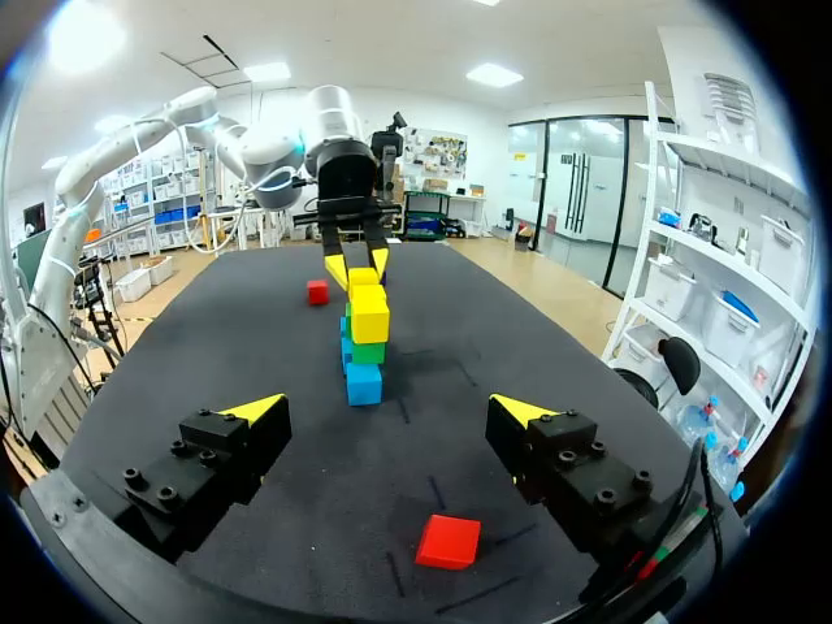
Prompt: Could you tell me the width of the yellow cube @ <371, 312> in centimetres? Roughly is fine.
Response: 3 centimeters

Prompt: Nearer to camera: the slightly red cube @ <440, 536>, or the yellow cube @ <371, 312>?
Response: The slightly red cube

Prompt: From the camera, how far is the small red plastic cube @ <316, 289> in centimetres? Roughly is fine.
Response: 42 centimeters

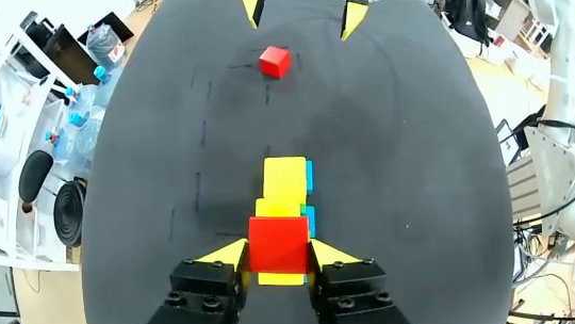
Prompt: Nearer to camera: the slightly red cube @ <275, 59>, or the yellow cube @ <284, 183>?
Response: The yellow cube

